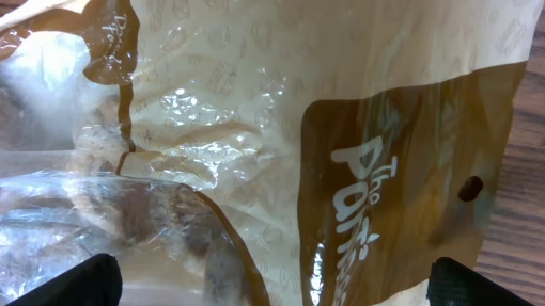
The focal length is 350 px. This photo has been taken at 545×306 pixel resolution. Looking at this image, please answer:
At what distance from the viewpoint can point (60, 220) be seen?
3.71 inches

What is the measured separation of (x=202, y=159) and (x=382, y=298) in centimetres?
6.6

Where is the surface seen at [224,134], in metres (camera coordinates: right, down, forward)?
(-0.011, -0.004, 0.080)

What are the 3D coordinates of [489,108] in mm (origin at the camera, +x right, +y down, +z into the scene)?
(56, -11, 87)

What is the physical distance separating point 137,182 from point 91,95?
0.025 metres

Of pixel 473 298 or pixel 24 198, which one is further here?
pixel 24 198

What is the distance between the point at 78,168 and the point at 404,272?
9.4cm

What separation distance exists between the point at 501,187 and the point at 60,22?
126 mm

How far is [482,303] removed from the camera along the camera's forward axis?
71 mm

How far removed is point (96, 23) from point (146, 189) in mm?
41

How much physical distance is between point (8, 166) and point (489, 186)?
0.440ft

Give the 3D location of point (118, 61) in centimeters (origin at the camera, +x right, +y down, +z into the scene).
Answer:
(-3.6, -2.2, 8.1)

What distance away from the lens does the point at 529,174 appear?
0.095 metres

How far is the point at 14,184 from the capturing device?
0.304 feet

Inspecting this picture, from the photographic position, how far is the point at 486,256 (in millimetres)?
110

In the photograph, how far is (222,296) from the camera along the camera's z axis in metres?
0.091

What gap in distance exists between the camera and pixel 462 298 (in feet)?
0.257

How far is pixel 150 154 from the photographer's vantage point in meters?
0.086

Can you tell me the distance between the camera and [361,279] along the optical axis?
9.4 cm
